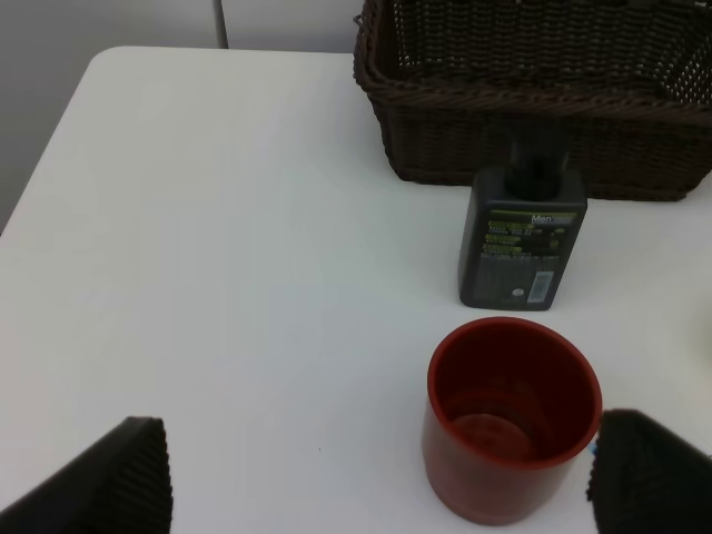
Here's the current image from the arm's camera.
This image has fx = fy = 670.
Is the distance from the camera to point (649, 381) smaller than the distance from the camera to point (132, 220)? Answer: Yes
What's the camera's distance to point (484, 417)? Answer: Roughly 15.5 in
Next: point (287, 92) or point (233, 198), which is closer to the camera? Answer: Point (233, 198)
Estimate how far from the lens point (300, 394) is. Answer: Roughly 16.2 in
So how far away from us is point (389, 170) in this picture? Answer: Roughly 21.4 in
